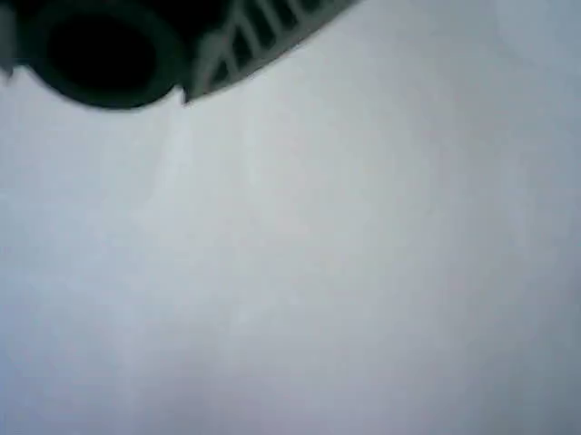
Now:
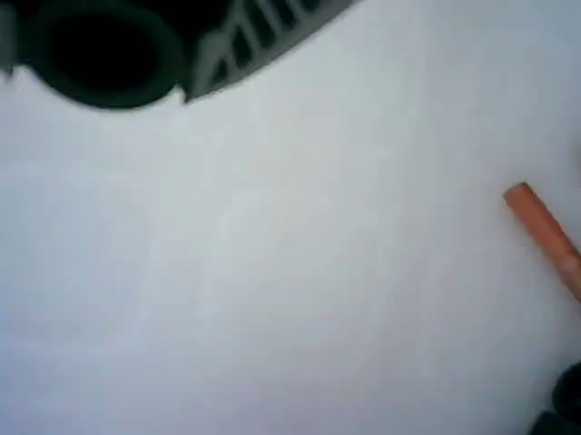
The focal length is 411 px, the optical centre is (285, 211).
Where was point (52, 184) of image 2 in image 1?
out of view
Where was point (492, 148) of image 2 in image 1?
out of view
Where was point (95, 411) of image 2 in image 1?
[90, 352]
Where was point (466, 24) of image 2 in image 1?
out of view
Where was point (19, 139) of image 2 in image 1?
out of view
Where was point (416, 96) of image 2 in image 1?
out of view
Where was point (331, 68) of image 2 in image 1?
out of view
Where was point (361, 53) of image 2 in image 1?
out of view
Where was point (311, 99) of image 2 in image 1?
out of view
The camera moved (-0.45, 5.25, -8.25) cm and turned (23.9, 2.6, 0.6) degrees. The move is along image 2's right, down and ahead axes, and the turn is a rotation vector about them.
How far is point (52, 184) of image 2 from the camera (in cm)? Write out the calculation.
In image 1: out of view, so can't triangulate
Estimated depth ≈ 28.0 cm
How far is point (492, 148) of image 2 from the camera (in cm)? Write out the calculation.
In image 1: out of view, so can't triangulate
Estimated depth ≈ 27.3 cm
